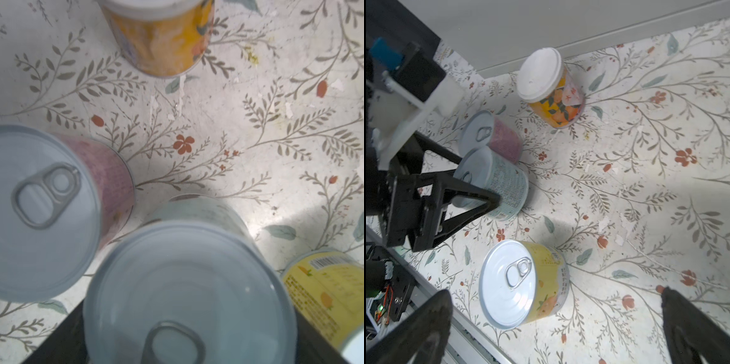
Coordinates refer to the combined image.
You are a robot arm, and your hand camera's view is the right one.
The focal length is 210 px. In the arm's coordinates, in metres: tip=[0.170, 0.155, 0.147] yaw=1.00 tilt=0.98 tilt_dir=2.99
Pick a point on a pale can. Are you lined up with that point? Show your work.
Pale can: pixel (508, 189)
Where the gripper would land if lowered straight down: (630, 287)
Error right in the picture: about -0.114 m
Error up in the picture: about 0.098 m
Picture right, in the arm's axes = (cos(yaw), sin(yaw)) = (cos(1.00), sin(1.00)) = (0.540, 0.841)
Picture up, in the arm's axes = (-sin(yaw), cos(yaw)) = (-0.841, 0.540)
Move = error right * picture right + error up * picture up = -0.114 * (0.540, 0.841) + 0.098 * (-0.841, 0.540) = (-0.144, -0.043) m
New position = tip + move = (0.170, 0.155) + (-0.144, -0.043) = (0.026, 0.112) m
Distance to move = sqrt((-0.144)^2 + (-0.043)^2) = 0.150 m
Lined up (within 0.02 m)? 0.150 >= 0.02, so no
